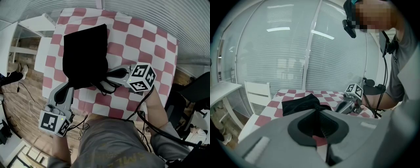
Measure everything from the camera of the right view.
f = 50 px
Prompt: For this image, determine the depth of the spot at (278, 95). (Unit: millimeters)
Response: 347 mm

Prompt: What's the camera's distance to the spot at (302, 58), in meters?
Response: 0.436 m

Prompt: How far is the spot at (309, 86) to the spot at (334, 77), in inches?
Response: 12.5 in

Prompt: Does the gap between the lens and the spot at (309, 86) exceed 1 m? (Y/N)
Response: N

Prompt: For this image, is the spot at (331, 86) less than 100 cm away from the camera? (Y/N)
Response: Y

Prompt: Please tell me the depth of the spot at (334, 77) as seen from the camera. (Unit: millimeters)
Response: 590 mm

